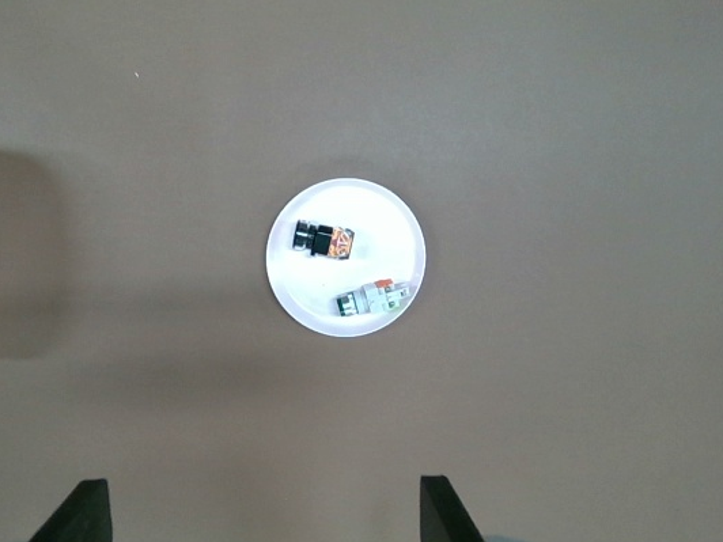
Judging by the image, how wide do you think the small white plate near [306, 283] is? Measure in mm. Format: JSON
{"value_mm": 185}
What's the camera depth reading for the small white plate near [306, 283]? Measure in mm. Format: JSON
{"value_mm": 631}
